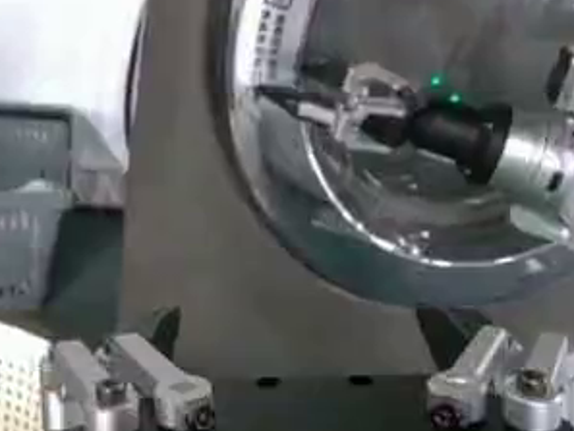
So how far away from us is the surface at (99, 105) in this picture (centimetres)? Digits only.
118.1
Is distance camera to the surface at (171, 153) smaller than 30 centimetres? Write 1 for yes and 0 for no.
0
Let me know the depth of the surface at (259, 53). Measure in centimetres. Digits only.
56.3
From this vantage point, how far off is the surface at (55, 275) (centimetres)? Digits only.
108.3
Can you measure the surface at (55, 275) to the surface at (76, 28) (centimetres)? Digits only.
43.4
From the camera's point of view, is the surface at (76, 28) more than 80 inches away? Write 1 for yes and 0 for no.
0
